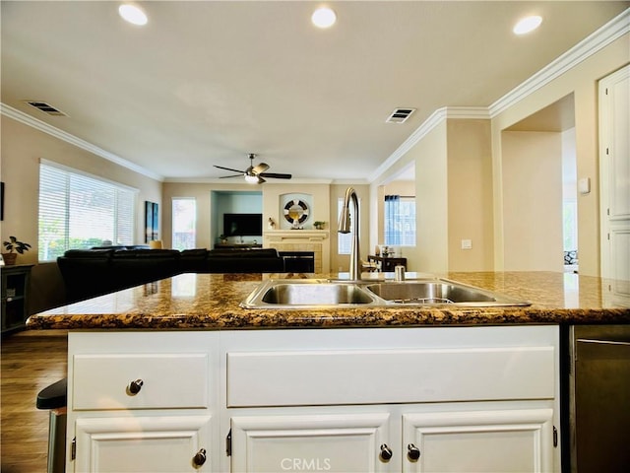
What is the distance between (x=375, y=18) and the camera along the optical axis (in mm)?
2096

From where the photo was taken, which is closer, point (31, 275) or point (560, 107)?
point (560, 107)

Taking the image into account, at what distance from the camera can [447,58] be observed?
8.54ft

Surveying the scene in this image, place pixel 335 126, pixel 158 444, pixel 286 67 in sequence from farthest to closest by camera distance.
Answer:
pixel 335 126 → pixel 286 67 → pixel 158 444

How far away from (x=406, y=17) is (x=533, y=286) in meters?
1.90

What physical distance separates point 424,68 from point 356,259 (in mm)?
2222

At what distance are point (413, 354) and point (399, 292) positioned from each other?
0.60 meters

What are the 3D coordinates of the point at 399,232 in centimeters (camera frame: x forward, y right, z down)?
(762, 208, -11)

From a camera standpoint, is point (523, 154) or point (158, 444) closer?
point (158, 444)

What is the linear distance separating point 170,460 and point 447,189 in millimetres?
3661

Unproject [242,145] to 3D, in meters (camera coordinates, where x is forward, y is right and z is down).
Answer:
(5.01, -1.17, -1.48)

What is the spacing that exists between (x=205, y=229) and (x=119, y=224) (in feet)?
7.07

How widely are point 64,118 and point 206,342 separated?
4.60m

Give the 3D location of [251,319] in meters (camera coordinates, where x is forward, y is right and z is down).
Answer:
(0.79, -0.16, 0.21)

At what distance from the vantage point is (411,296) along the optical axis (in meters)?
1.41

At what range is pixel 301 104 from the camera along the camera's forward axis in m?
3.49

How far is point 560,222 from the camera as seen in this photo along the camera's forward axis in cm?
358

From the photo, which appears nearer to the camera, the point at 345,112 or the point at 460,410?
the point at 460,410

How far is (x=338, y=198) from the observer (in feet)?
27.0

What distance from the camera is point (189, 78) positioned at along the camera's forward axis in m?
2.89

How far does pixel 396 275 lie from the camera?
1.49 m

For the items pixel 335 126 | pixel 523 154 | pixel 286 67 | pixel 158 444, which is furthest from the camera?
pixel 335 126

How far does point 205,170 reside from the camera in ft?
22.7
